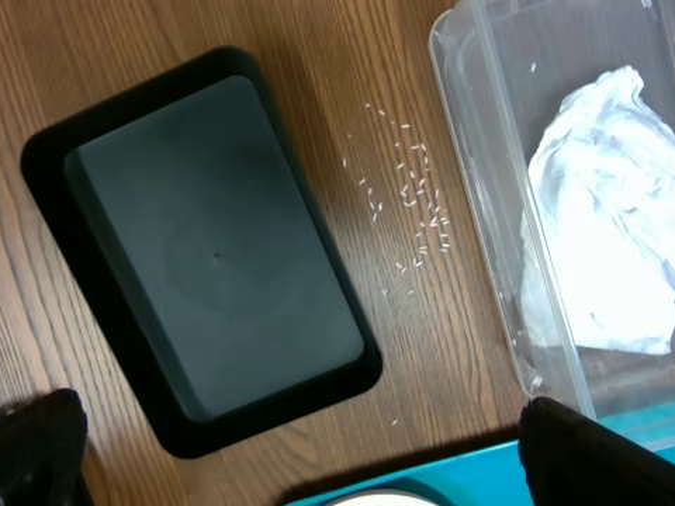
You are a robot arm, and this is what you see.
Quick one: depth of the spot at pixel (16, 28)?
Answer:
33.4 cm or so.
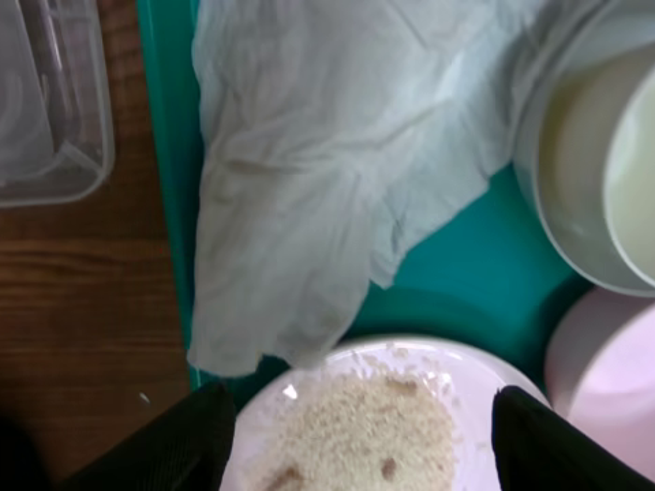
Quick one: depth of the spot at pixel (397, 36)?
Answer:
15.8 cm or so.
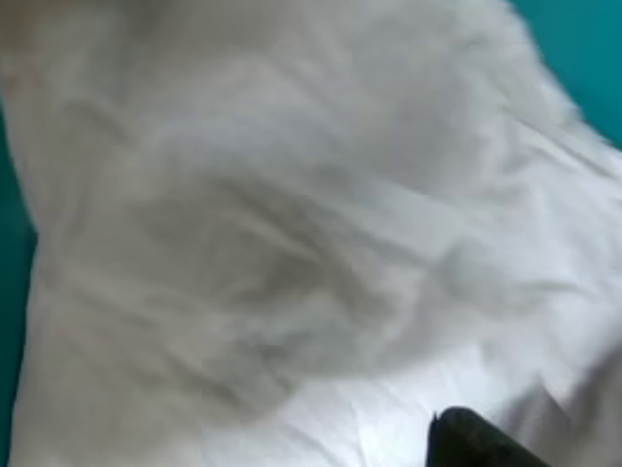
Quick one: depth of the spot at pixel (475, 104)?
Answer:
12.0 cm or so.
